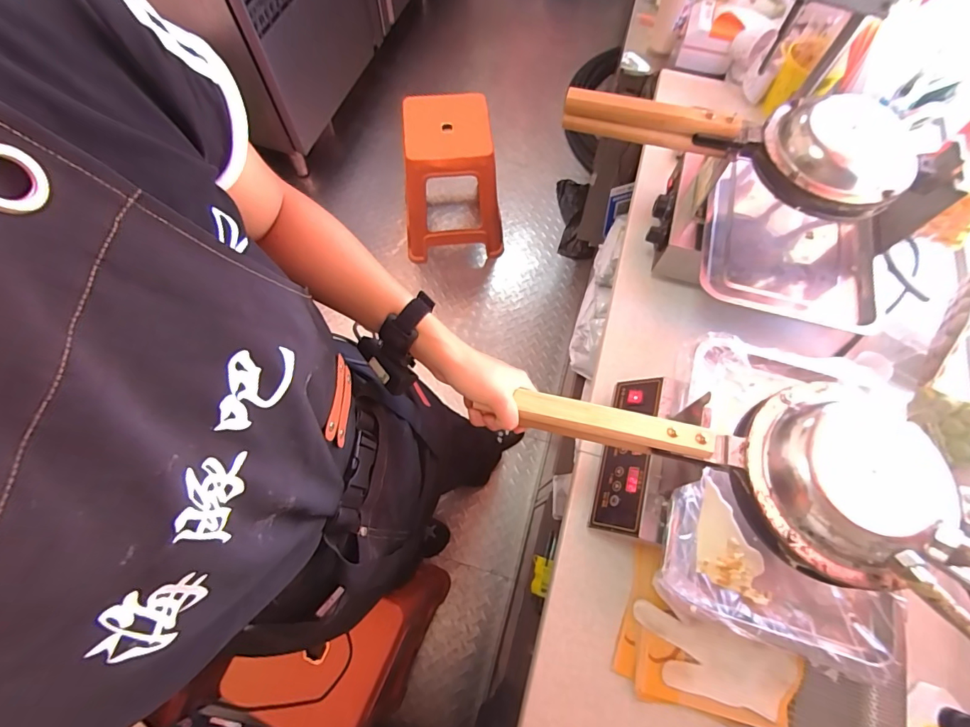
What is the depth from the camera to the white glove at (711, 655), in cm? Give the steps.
Edges: (633, 615), (802, 678)
Physical span across the view ≈ 23.0 cm
Span in pixels = sqrt((802 - 633)^2 + (678 - 615)^2) = 180 px
Focal length ≈ 440 px
Distance = focal length * physical span / span in pixels = 440 * 23.0 / 180 = 56.2 cm
